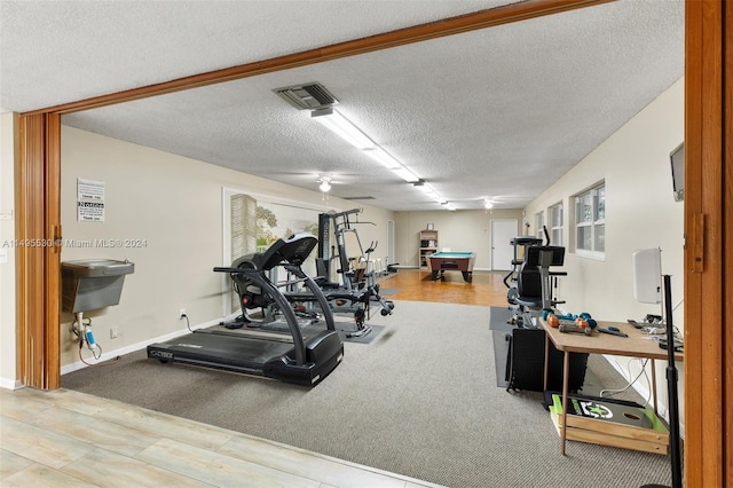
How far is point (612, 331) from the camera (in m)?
1.979
